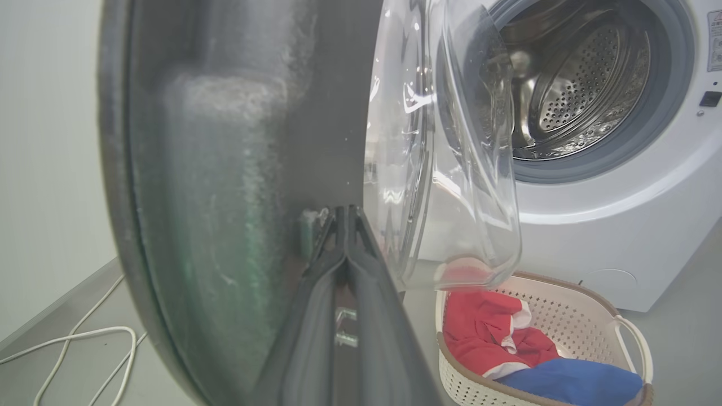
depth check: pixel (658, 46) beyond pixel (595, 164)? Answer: no
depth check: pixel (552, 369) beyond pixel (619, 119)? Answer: no
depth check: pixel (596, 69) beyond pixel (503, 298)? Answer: no
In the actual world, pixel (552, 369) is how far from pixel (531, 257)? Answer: 25.7 cm
